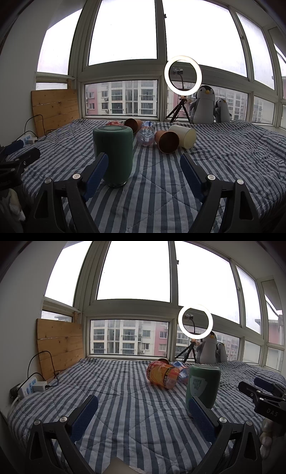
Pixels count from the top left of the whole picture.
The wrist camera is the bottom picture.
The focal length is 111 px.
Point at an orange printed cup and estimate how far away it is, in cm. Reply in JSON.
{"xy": [162, 374], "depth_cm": 35.2}
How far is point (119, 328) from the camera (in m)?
0.810
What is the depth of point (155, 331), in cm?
83.6
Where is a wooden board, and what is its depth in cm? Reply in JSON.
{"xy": [60, 346], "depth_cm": 46.1}
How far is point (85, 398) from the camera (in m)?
0.265
